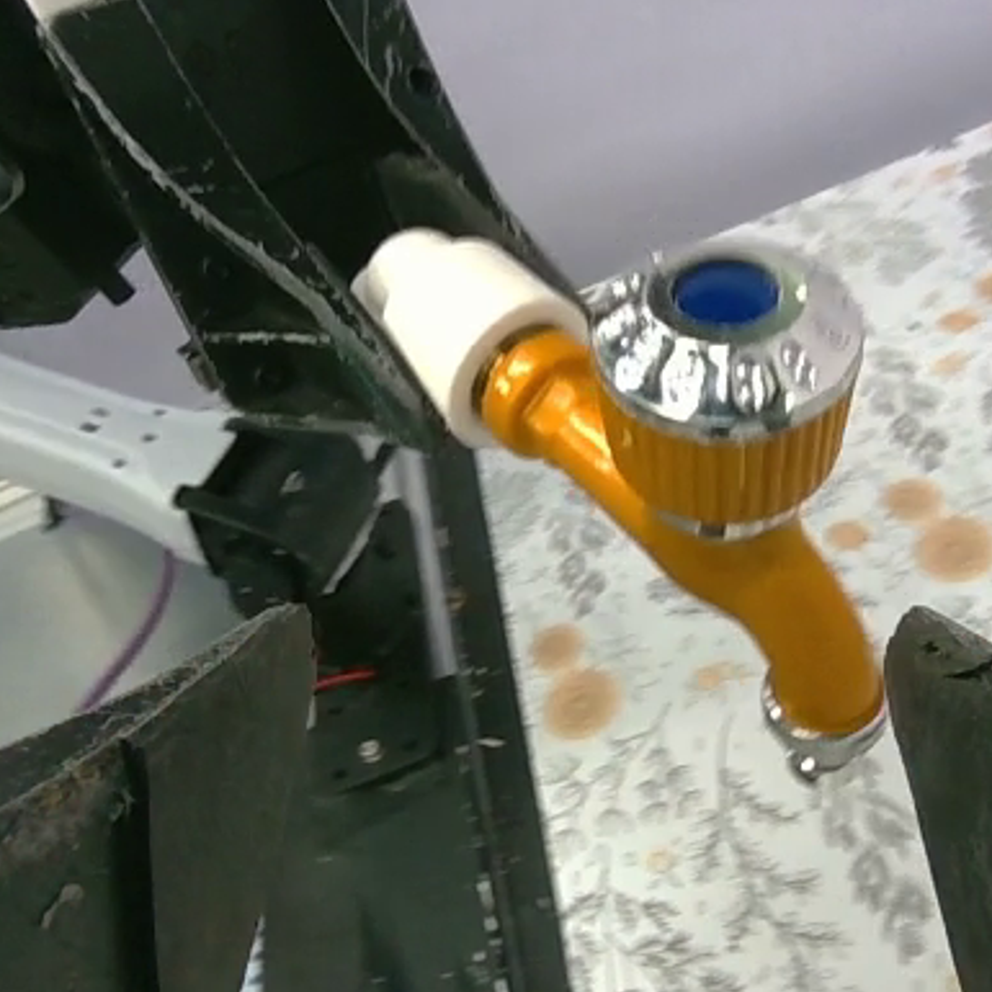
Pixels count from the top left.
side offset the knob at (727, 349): right by 18 millimeters
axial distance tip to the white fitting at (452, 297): 85 millimeters
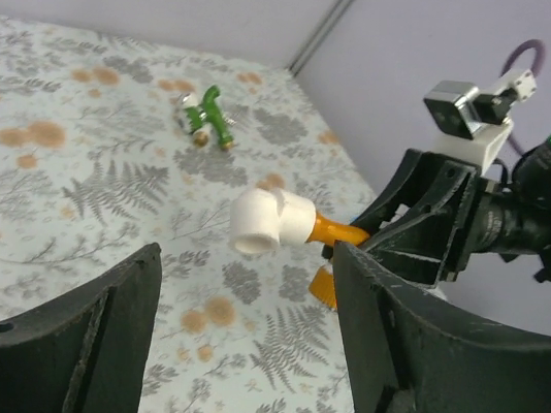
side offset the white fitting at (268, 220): right by 13 millimeters
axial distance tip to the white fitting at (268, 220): 85 millimeters
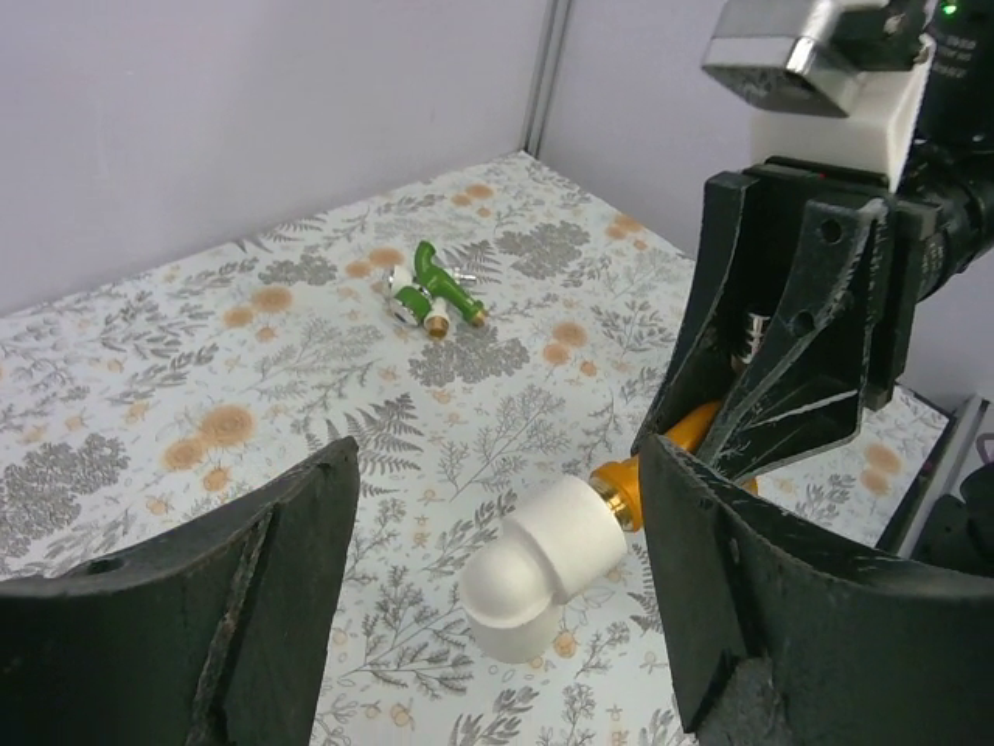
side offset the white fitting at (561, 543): right by 20 millimeters
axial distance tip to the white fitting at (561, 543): 7 millimeters
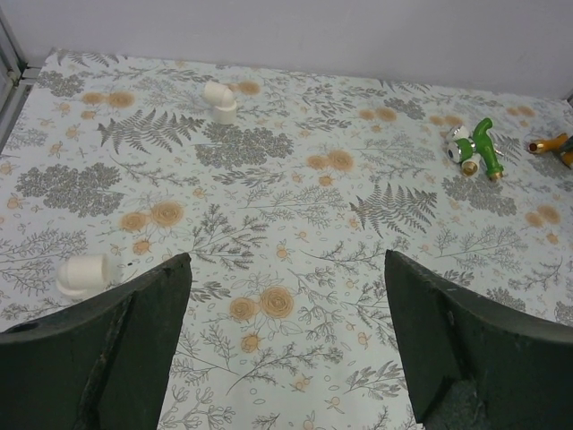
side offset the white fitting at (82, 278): left by 197 millimeters
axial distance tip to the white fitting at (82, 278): 89 millimeters
